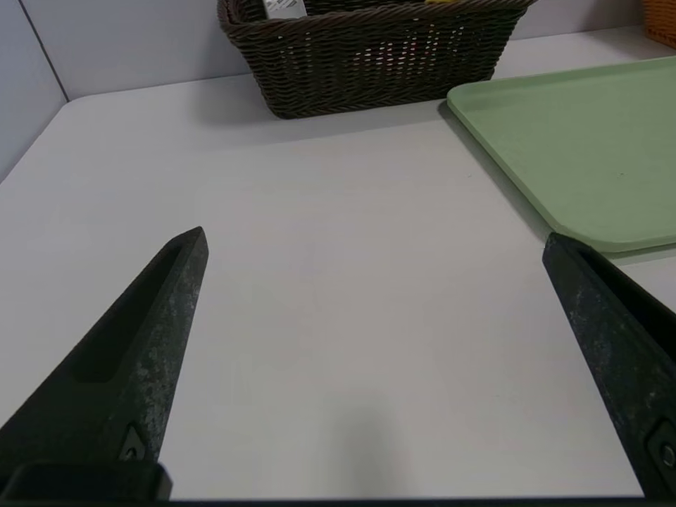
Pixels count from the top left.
For pixel (566,357) and pixel (53,151), which is farther from the camera?
(A) pixel (566,357)
(B) pixel (53,151)
B
How far off is pixel (500,96) from whoever took this picture?
(A) 97cm
(B) 46cm
B
Say which is more distant from the camera: pixel (489,190) or pixel (215,91).
(A) pixel (489,190)
(B) pixel (215,91)
B
What's the range from the camera to pixel (481,161)?
(A) 37cm
(B) 78cm
A
